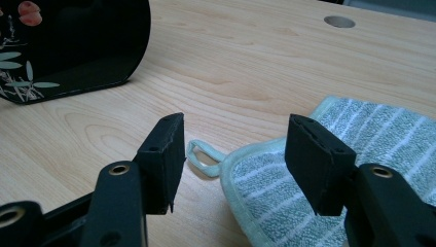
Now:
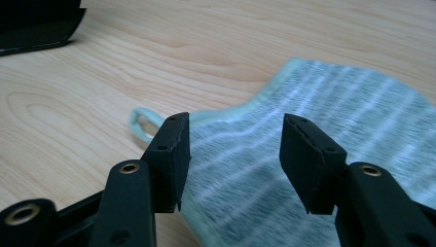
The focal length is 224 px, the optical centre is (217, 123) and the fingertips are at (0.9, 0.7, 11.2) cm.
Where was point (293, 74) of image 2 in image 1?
[329, 111]
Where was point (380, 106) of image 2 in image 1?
[415, 142]
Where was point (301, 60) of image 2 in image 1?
[335, 97]
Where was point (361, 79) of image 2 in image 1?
[394, 117]
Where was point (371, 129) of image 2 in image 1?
[407, 163]
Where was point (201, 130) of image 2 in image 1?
[253, 161]
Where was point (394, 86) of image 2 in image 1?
[427, 124]
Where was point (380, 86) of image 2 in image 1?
[414, 124]
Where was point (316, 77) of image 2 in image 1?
[350, 113]
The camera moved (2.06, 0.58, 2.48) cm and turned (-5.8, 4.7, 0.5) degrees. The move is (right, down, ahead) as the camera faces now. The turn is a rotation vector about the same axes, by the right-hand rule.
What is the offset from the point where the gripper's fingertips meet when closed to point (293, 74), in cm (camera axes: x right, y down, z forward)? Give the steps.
Same point in image 1: (329, 111)
Lens distortion: small
With the camera's turn undone = (329, 111) rotated by (5.8, -4.7, -0.5) degrees = (308, 88)
Disparity in x = 308 - 293 = 15 px
Pixels from centre = 308 - 217 = 91 px
Depth = (focal length · move right - pixels from centre · move ahead) / disparity = (224 · 2.06 - 91 · 2.48) / 15 = (461.44 - 225.68) / 15 = 235.76 / 15 = 15.7 cm
Right of the camera = (x - centre x) · depth / focal length = (293 - 217) · 15.7 / 224 = 5.3 cm
Down from the camera = (y - centre y) · depth / focal length = (74 - 123) · 15.7 / 224 = -3.4 cm
From the fingertips = (right, down, depth) - fingertips = (5.3, -3.4, 15.7) - (0.9, 0.7, 11.2) = (4.4, -4.1, 4.5) cm
If I closed now, would that point be between the fingertips? no
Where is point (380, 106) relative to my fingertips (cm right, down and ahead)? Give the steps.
Same point in image 1: (415, 142)
Lens distortion: small
With the camera's turn undone = (415, 142) rotated by (5.8, -4.7, -0.5) degrees = (384, 117)
Disparity in y = 117 - 106 = 11 px
Pixels from centre = 117 - 123 = -6 px
Depth = (focal length · move down - pixels from centre · move ahead) / disparity = (224 · 0.58 - (-6) · 2.48) / 11 = (129.92 - (-14.88)) / 11 = 144.8 / 11 = 13.2 cm
Right of the camera = (x - centre x) · depth / focal length = (380 - 217) · 13.2 / 224 = 9.6 cm
Down from the camera = (y - centre y) · depth / focal length = (106 - 123) · 13.2 / 224 = -1.0 cm
From the fingertips = (right, down, depth) - fingertips = (9.6, -1.0, 13.2) - (0.9, 0.7, 11.2) = (8.7, -1.7, 2.0) cm
If I closed now, would that point be between the fingertips? no
